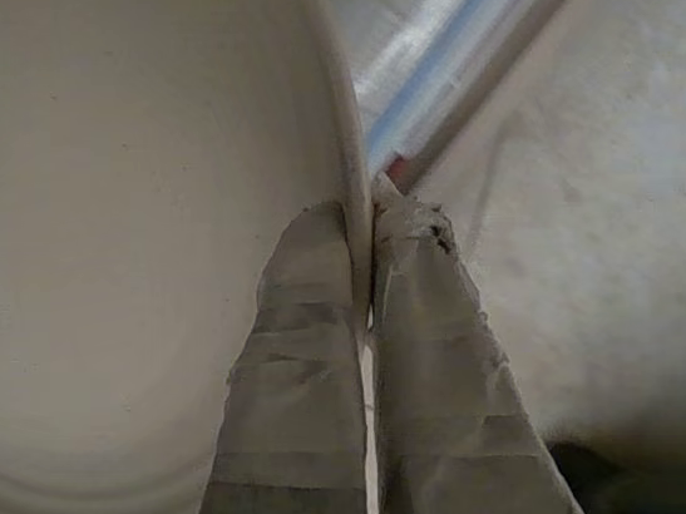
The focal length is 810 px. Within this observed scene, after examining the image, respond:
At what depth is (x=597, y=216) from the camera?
688 millimetres

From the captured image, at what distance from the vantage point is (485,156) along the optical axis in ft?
2.293

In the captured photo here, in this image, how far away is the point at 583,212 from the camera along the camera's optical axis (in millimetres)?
691

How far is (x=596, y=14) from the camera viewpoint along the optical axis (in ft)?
2.059

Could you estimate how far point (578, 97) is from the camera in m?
0.655

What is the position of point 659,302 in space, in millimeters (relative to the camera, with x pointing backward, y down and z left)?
(-700, 39, -266)

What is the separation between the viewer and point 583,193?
2.246 ft

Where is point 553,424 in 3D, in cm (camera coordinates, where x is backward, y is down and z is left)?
(-77.3, 15.7, -19.7)

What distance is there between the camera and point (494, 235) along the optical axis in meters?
0.724

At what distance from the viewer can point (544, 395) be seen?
76.6 cm

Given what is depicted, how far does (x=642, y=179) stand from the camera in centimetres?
66.6
